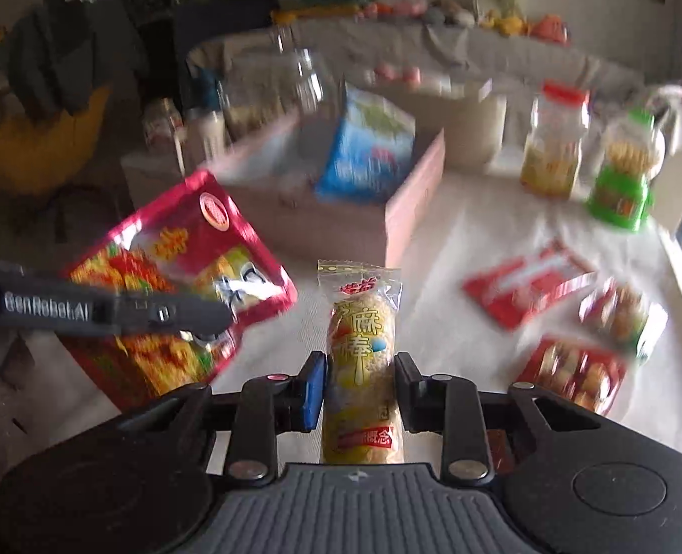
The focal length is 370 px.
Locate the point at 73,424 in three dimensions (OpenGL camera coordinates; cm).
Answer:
(-18.9, -10.3, -19.7)

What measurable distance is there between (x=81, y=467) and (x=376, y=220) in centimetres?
25.6

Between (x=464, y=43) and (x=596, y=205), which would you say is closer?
(x=596, y=205)

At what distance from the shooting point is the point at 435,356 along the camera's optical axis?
0.820 ft

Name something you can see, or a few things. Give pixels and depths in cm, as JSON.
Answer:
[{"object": "open pink cardboard box", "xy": [403, 213], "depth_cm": 31.0}]

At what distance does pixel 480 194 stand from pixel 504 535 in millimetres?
439

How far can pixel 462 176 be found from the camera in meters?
0.461

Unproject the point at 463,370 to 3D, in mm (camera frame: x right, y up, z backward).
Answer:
(83, -64, -240)

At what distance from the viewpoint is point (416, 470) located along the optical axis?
5.5 cm

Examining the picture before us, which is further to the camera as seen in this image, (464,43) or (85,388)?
(464,43)

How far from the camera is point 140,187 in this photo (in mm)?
901

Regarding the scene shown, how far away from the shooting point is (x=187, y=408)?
79mm

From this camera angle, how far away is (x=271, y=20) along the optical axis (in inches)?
83.02

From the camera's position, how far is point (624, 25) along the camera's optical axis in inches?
50.01

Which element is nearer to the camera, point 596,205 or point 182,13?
point 596,205

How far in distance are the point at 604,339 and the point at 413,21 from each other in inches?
84.78

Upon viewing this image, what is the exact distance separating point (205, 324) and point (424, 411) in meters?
0.109

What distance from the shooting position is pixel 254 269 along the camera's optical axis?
20.4 cm
